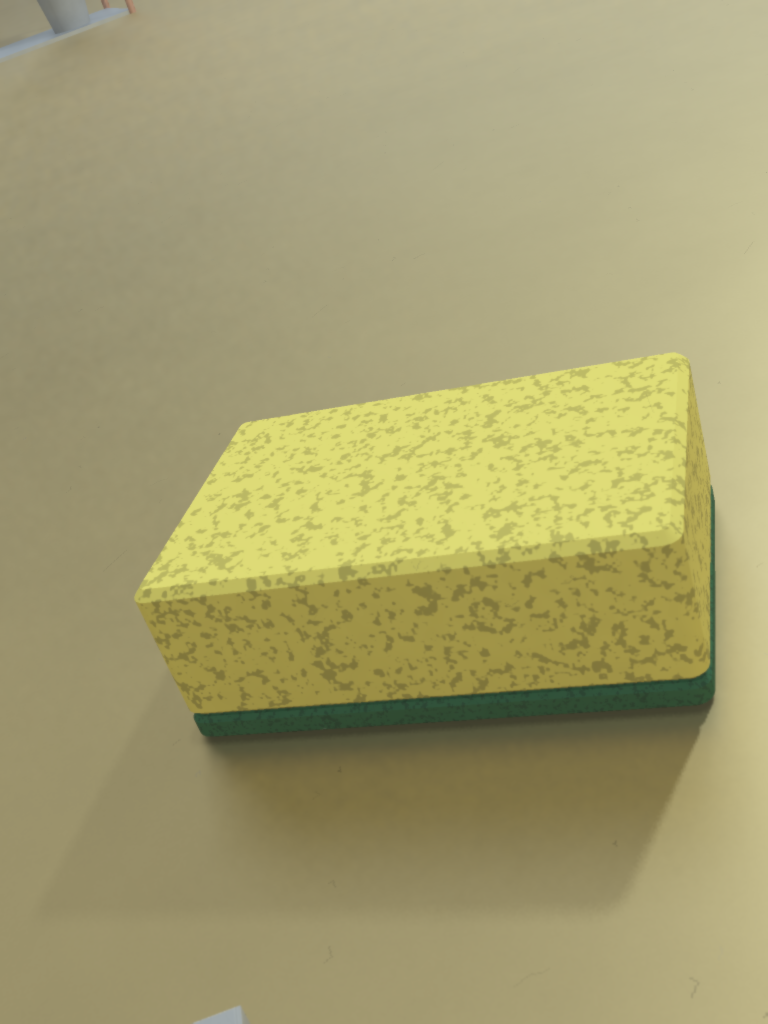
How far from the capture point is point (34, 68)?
1.503 metres

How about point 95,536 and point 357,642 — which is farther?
point 95,536

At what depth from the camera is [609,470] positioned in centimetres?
23.2

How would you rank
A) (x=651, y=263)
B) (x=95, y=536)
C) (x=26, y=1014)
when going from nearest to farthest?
1. (x=26, y=1014)
2. (x=95, y=536)
3. (x=651, y=263)

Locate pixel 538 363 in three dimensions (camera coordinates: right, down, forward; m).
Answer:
(0.048, -0.046, 0.376)

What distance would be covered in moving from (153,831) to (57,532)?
0.501 feet

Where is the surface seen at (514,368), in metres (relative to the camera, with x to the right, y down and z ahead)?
(0.041, -0.045, 0.378)

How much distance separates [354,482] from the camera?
0.258 metres

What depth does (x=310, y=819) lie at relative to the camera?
0.771 ft

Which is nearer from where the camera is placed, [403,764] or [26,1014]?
[26,1014]

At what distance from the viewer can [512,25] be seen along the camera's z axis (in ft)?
2.751

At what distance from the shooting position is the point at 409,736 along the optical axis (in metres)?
0.247

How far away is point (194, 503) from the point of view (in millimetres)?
272

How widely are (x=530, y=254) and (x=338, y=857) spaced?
0.954ft

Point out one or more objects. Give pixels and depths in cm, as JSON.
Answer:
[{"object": "sponge", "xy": [449, 558], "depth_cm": 22.4}]

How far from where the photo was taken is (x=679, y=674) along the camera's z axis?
0.740ft

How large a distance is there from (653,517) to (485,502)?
0.035m

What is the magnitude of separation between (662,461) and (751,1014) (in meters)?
0.099
